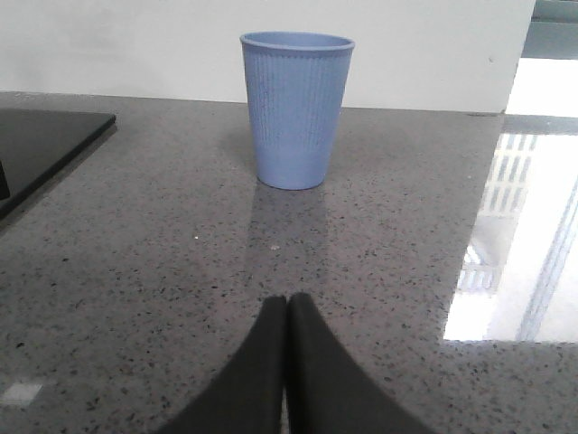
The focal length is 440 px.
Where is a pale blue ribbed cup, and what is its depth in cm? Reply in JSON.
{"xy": [297, 108], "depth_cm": 29.8}
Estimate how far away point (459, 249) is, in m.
0.28
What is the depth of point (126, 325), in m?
0.21
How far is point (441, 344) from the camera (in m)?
0.21
